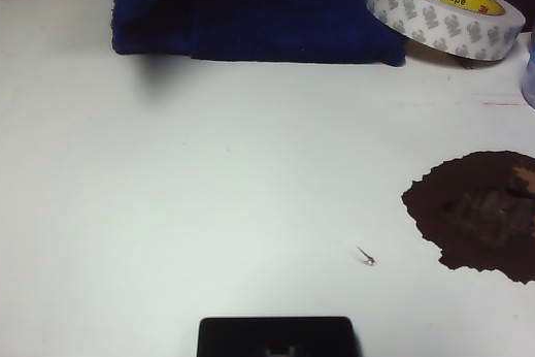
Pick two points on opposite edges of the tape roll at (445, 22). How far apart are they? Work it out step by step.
True size ≈ 9.6 cm
Opposite edges: (391, 27), (522, 27)
Size in pixels = 522 − 391 = 131 px
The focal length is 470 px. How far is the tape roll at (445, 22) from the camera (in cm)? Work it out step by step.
Distance from the camera = focal length × true size / size in pixels = 470 × 9.6 / 131 = 34.4 cm
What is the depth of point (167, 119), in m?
0.29
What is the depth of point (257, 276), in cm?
20.3
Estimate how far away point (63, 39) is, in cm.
35.8
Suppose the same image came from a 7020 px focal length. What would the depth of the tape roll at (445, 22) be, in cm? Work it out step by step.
Distance from the camera = focal length × true size / size in pixels = 7020 × 9.6 / 131 = 514.4 cm
